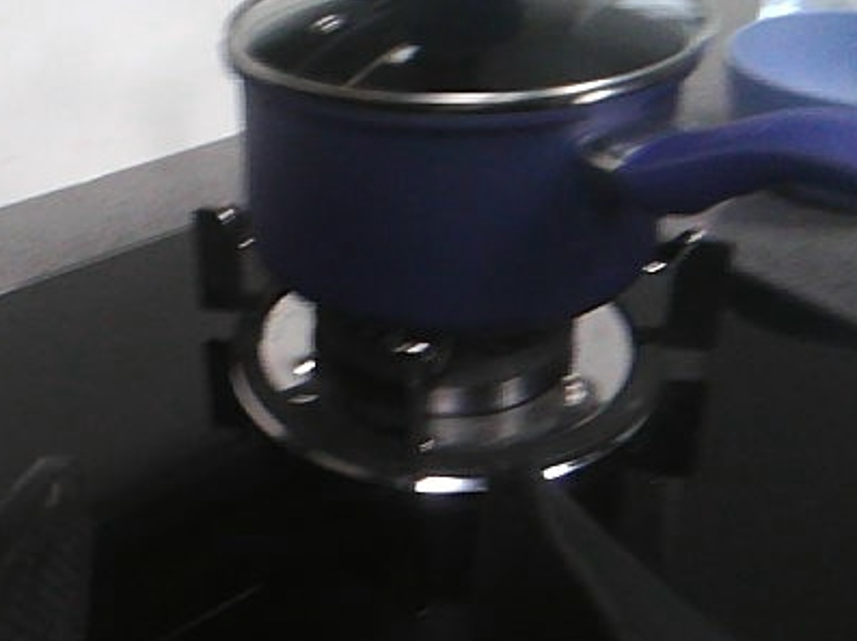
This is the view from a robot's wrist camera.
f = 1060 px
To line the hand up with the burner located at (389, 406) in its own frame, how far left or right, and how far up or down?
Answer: right: 4.1 centimeters and down: 12.3 centimeters
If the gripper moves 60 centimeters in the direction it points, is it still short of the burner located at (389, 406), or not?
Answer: no
